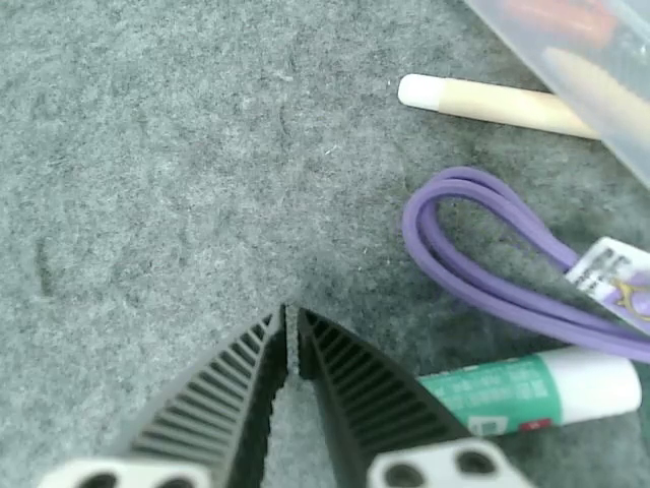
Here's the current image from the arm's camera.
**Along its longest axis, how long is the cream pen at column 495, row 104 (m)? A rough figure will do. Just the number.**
0.06

